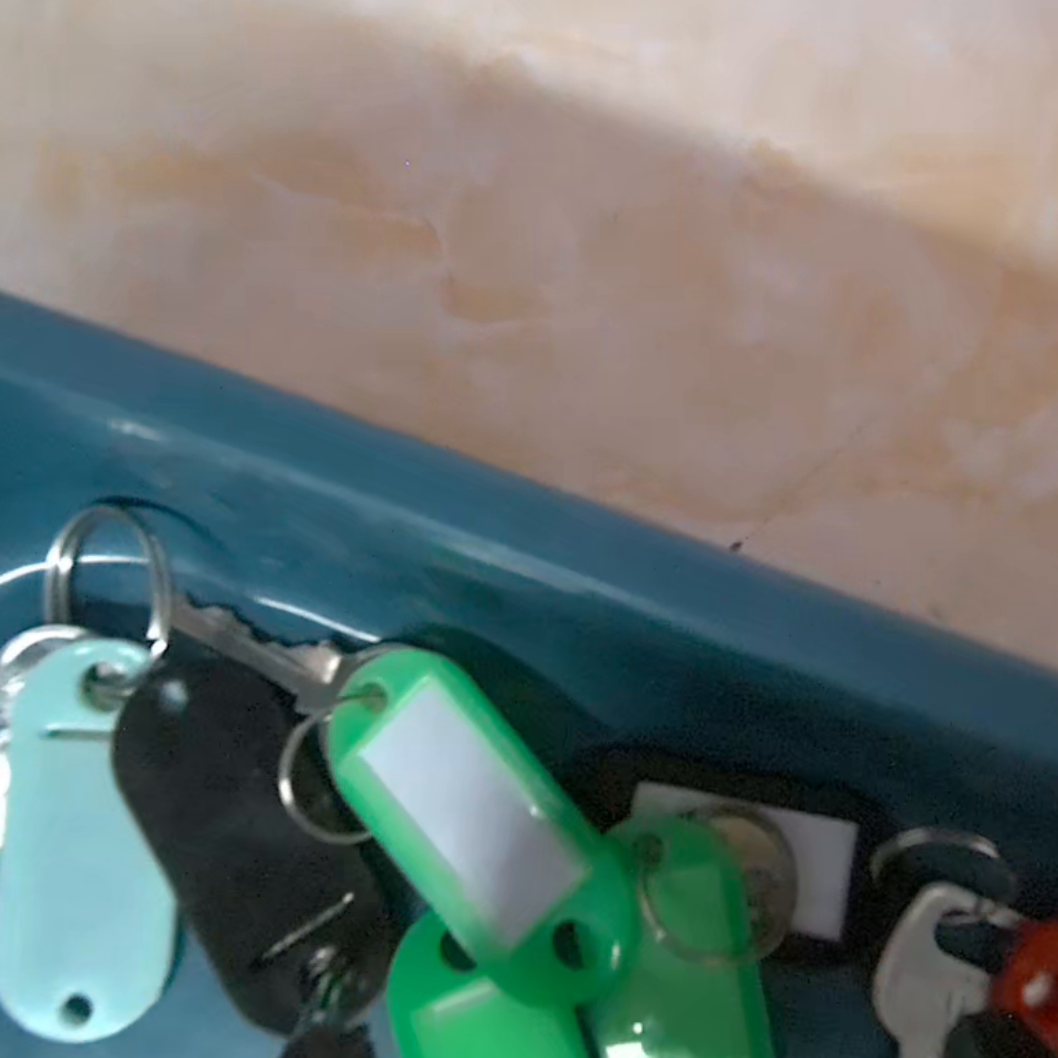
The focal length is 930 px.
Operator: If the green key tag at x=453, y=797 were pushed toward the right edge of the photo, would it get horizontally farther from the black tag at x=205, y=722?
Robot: Yes
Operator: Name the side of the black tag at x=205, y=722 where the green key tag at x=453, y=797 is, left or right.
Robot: Right
